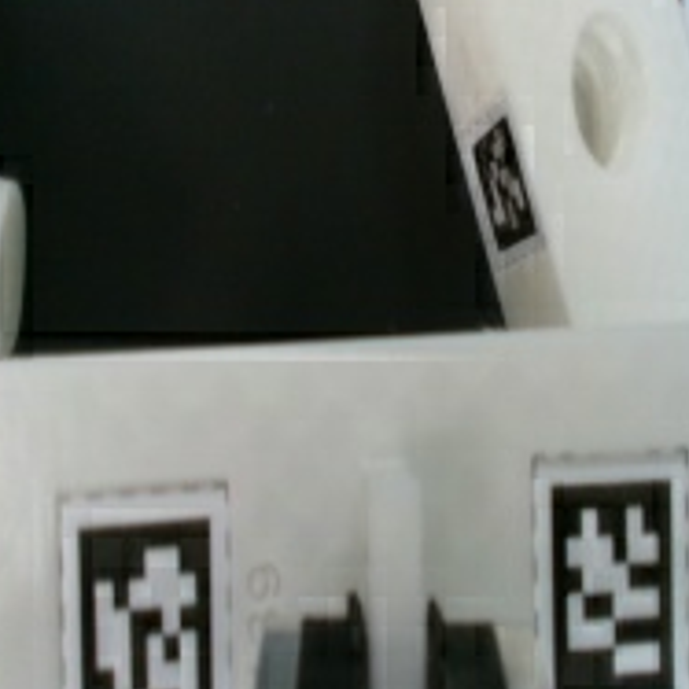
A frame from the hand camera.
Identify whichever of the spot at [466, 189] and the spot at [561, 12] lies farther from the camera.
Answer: The spot at [466, 189]
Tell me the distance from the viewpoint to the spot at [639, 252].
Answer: Approx. 15.8 centimetres
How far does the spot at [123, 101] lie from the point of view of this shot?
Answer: Approx. 15.5 centimetres
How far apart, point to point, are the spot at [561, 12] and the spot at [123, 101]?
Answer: Approx. 11.6 centimetres
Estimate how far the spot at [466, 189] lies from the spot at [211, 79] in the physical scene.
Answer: Approx. 7.7 centimetres
